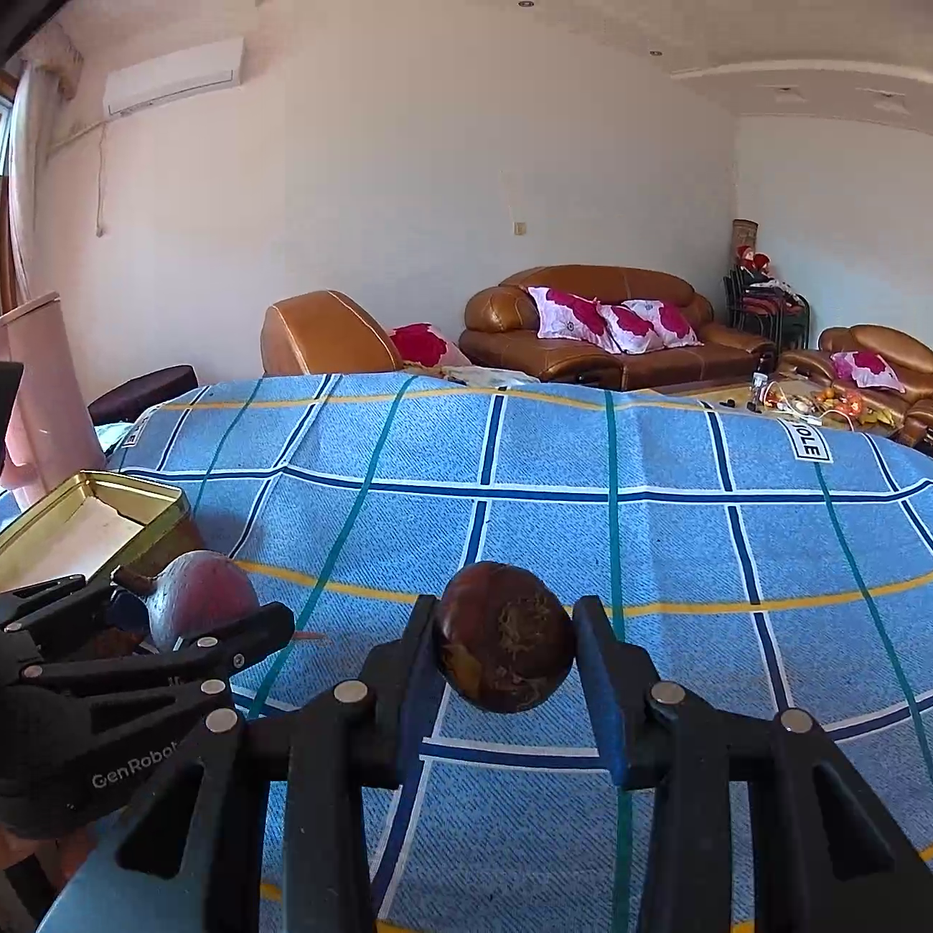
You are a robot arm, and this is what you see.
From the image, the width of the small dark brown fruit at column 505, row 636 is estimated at 3.8 cm.
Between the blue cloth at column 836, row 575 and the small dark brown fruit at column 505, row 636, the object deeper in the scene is the blue cloth.
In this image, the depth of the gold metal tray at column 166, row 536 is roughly 20.3 cm.
